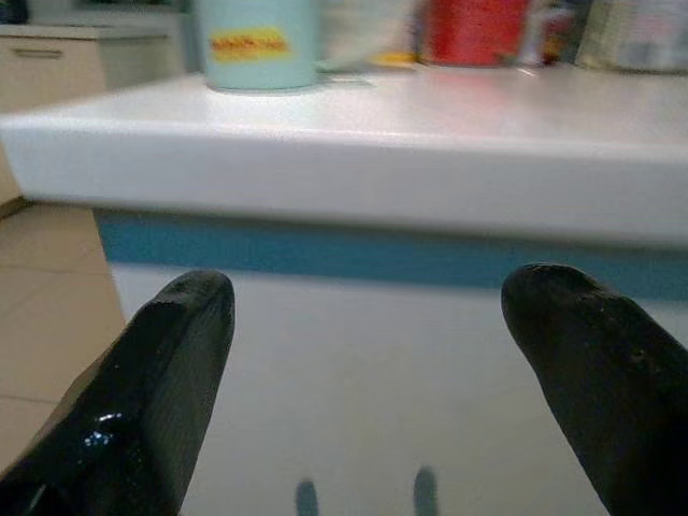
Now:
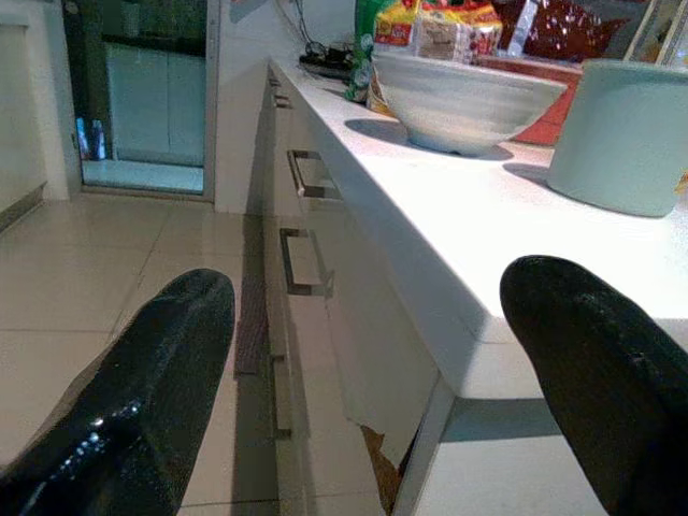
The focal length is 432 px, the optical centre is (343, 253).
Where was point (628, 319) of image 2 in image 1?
on the gripper
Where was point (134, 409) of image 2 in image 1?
on the gripper
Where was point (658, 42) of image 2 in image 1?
out of view
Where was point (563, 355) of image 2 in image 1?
on the gripper
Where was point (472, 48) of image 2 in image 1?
out of view
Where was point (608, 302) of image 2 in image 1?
on the gripper
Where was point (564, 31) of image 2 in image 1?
out of view
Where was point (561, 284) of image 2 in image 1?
on the gripper
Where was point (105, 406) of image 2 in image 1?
on the gripper
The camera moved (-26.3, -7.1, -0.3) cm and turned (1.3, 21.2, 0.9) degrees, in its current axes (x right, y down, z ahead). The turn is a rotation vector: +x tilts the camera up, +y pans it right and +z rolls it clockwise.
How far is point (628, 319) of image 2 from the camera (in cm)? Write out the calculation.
Same point in image 1: it moves with the camera, so can't triangulate
Estimated depth ≈ 7.0 cm
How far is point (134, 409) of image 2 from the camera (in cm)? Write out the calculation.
Same point in image 1: it moves with the camera, so can't triangulate
Estimated depth ≈ 5.7 cm
